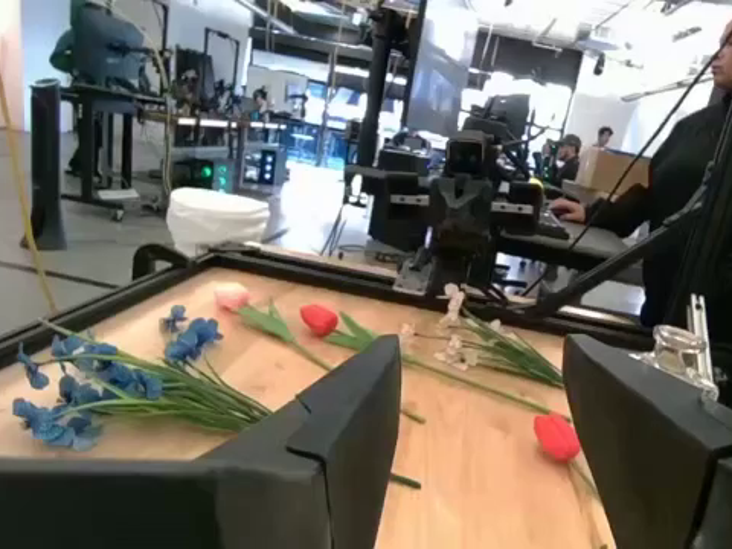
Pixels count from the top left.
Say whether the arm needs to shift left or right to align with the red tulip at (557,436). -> right
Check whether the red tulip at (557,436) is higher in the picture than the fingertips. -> no
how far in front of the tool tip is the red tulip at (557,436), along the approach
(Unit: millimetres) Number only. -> 267
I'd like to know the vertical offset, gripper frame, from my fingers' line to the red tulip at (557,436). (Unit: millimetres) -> down 224
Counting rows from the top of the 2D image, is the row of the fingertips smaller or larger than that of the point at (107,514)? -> smaller
